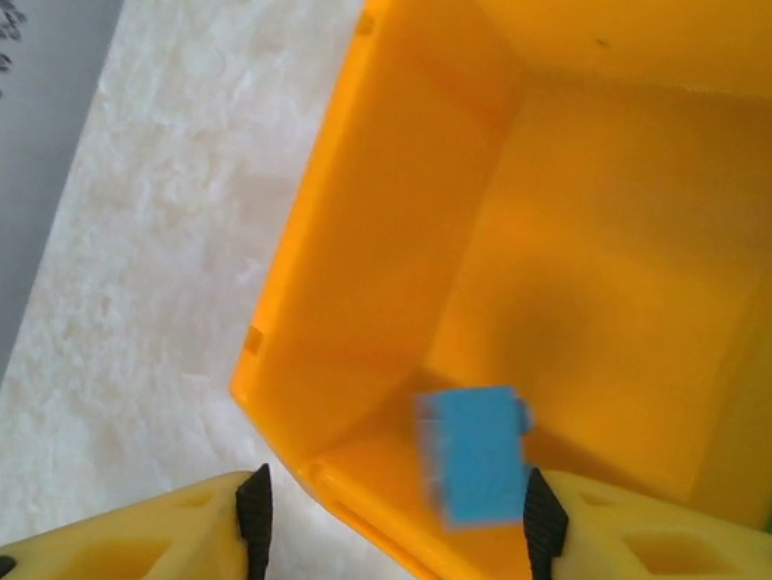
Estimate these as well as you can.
Operator: how much further forward from the jaw tips to the blurred blue brick near 474,454
Robot: Roughly 35 mm
Operator: right shift needed to reach the blurred blue brick near 474,454?
Robot: Yes
